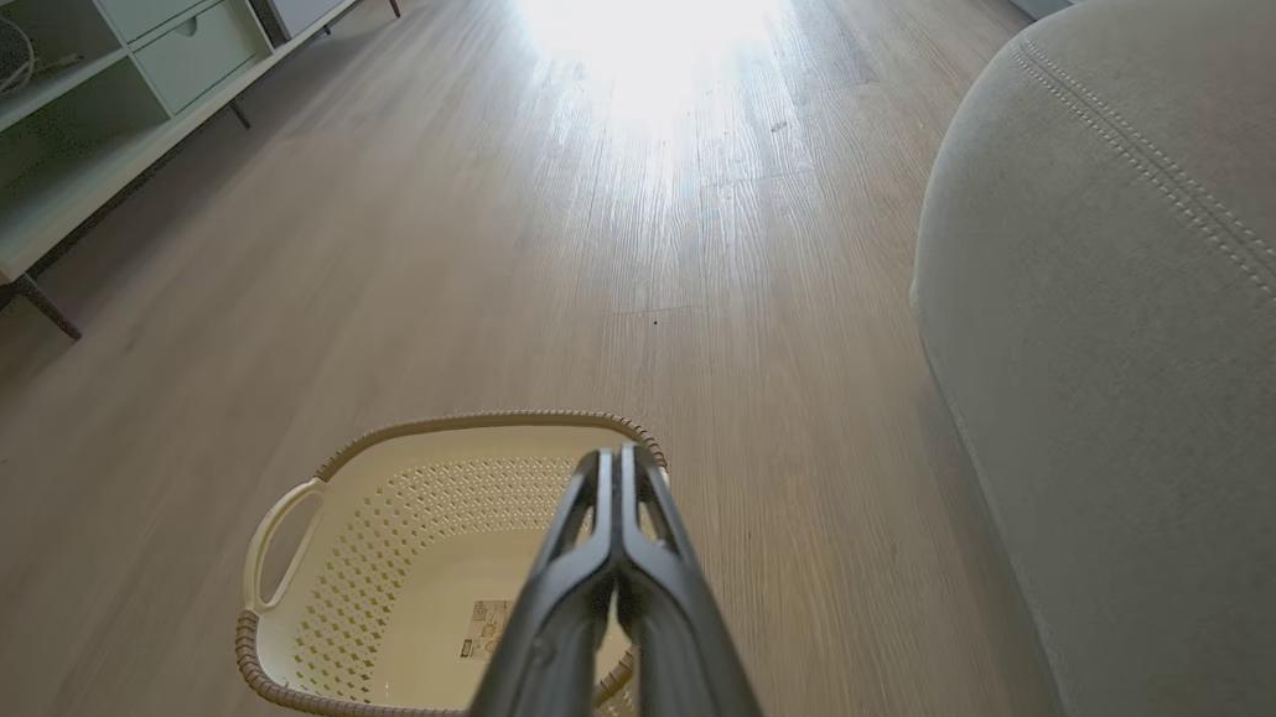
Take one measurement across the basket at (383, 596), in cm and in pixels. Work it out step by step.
Actual span ≈ 24.9 cm
Edge pixels: (295, 709), (526, 413)
Span in the image = √((526 − 295)² + (709 − 413)²) = 375 px
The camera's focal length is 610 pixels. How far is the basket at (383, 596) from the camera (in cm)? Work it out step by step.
Distance from the camera = focal length × actual span ÷ span in the image = 610 × 24.9 ÷ 375 = 40.5 cm
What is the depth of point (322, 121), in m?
1.630
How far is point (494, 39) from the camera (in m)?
1.807
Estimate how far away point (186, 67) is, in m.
1.314
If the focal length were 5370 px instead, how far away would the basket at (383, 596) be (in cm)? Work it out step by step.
Distance from the camera = focal length × actual span ÷ span in the image = 5370 × 24.9 ÷ 375 = 356.6 cm
